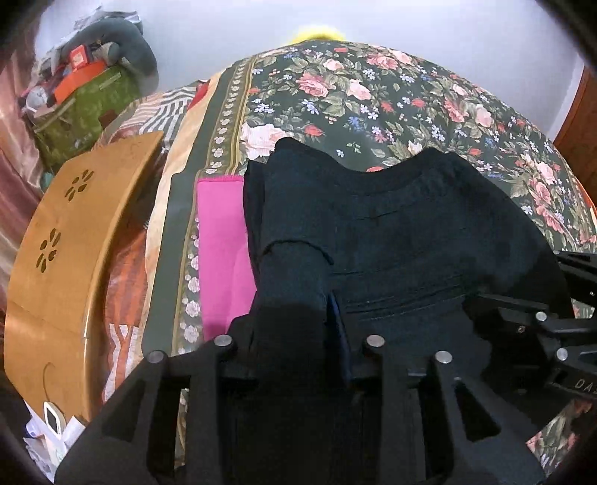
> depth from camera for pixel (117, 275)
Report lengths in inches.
That's 8.5 in.
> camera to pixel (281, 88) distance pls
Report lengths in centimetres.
Approximately 26.3 cm.
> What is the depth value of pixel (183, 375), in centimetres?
That's 6.1 cm.
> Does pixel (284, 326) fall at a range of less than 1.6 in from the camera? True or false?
false
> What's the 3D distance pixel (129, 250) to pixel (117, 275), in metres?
roughly 0.044 m
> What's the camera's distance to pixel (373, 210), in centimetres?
Looks like 15.5 cm.
